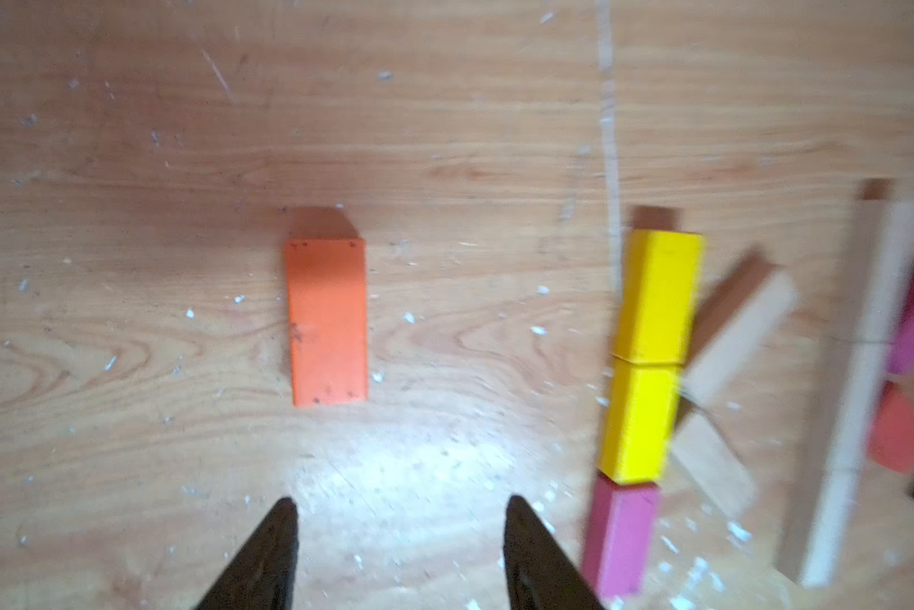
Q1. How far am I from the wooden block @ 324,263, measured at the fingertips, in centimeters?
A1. 8.4 cm

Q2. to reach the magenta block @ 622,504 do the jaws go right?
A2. yes

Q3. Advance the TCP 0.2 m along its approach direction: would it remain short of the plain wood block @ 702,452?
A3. no

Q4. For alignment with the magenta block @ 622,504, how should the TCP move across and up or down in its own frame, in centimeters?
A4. 11.5 cm to the right and 9.0 cm down

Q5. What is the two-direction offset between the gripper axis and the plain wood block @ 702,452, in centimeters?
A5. 16.6 cm to the right and 7.6 cm down

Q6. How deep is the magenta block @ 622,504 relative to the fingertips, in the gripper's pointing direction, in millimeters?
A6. 70 mm

